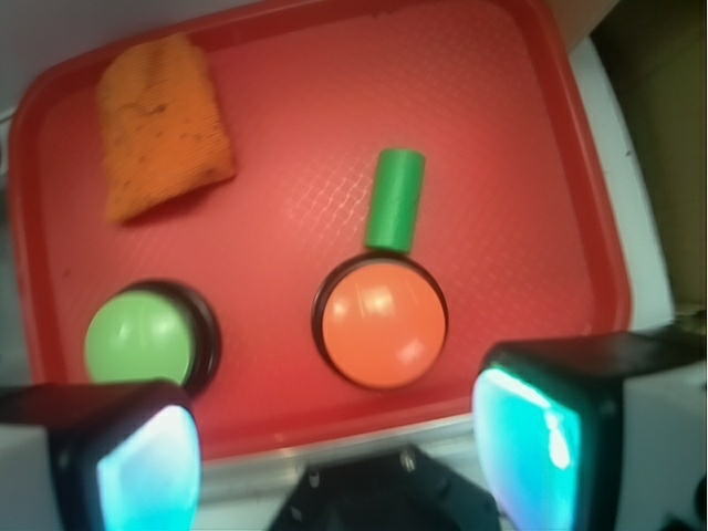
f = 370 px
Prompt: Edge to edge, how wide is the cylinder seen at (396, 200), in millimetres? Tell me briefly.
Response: The width of the cylinder seen at (396, 200) is 29 millimetres.

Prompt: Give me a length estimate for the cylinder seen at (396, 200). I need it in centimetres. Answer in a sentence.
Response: The actual length of the cylinder seen at (396, 200) is close to 6.3 centimetres.

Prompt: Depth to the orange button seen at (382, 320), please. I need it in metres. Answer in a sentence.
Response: The depth of the orange button seen at (382, 320) is 0.214 metres.

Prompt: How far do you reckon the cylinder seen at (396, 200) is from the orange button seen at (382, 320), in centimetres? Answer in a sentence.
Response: Measured point to point, the cylinder seen at (396, 200) and the orange button seen at (382, 320) are 7.2 centimetres apart.

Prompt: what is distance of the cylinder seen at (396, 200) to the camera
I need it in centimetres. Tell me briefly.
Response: The cylinder seen at (396, 200) sits 22.1 centimetres from the camera.

